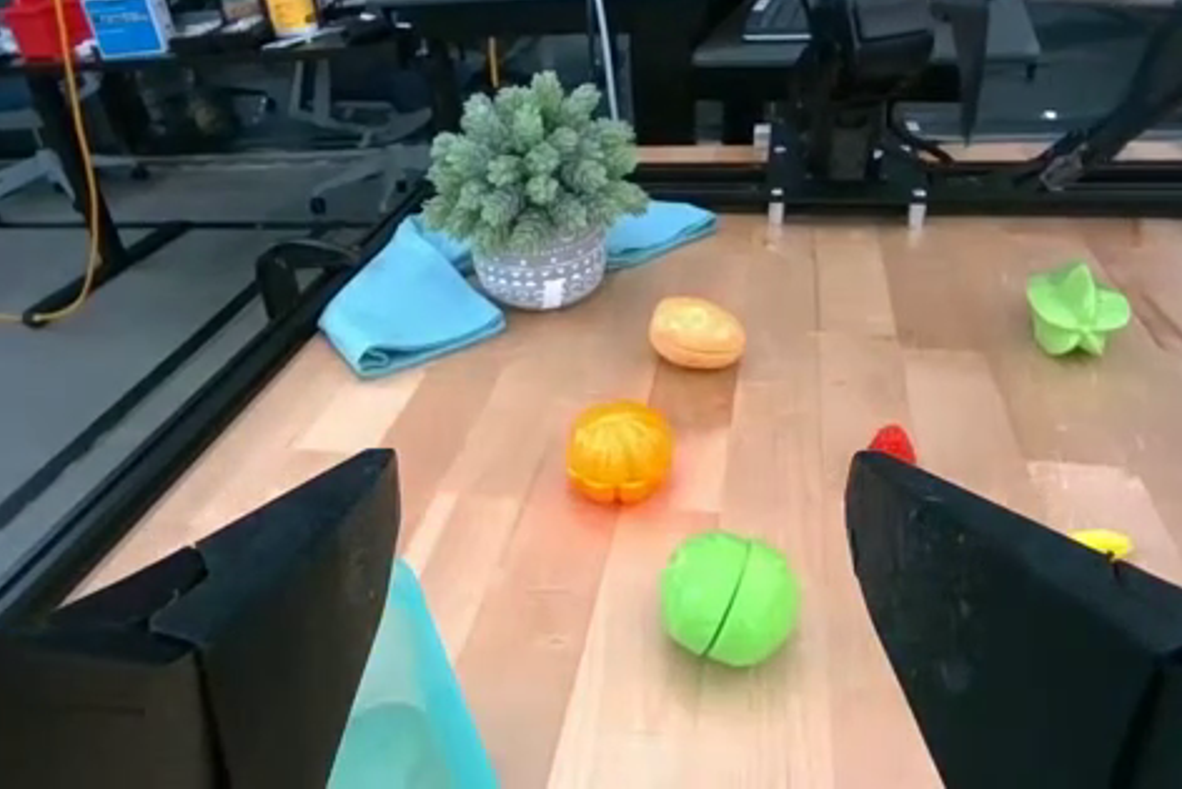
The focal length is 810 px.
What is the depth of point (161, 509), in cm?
41.4
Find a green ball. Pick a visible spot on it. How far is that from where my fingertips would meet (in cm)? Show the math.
Where the fingertips would meet: pixel (628, 488), depth ≈ 11.0 cm
Green ball: pixel (732, 597), depth ≈ 28.8 cm
Forward = object depth − fingertip depth = 28.8 − 11.0 = 17.8 cm
Right of the fingertips ≈ 5.4 cm
Down from the fingertips ≈ 7.0 cm
Total distance = √(forward² + right² + down²) = √(17.8² + 5.4² + 7.0²) = 19.9 cm
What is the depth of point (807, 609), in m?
0.325
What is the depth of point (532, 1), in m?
0.967
